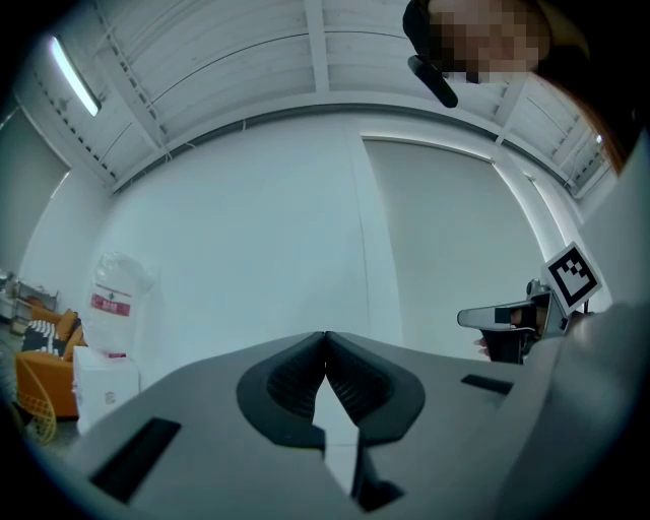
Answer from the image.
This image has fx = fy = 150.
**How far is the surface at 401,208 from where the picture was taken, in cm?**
78.7 centimeters

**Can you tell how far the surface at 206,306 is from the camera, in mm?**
526 millimeters

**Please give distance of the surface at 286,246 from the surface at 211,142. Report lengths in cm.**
195.0 centimeters

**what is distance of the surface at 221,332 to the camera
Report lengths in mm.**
478 millimeters

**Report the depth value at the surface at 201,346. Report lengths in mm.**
454 millimeters

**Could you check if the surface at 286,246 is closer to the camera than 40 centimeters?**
no

